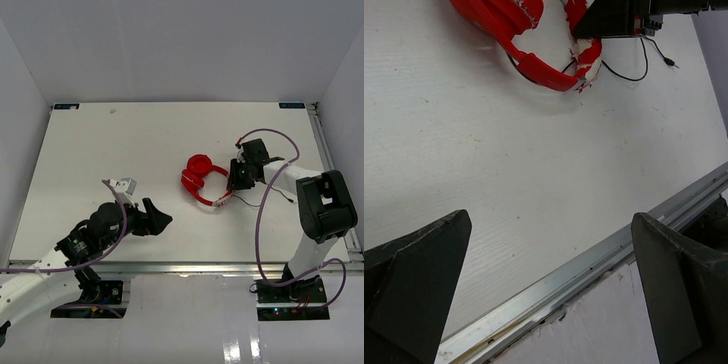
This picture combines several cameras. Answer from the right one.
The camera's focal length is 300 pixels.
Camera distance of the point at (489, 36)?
about 320 millimetres
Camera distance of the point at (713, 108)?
about 594 millimetres
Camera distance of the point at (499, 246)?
about 291 millimetres
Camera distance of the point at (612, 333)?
about 351 millimetres
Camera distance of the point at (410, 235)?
about 111 millimetres
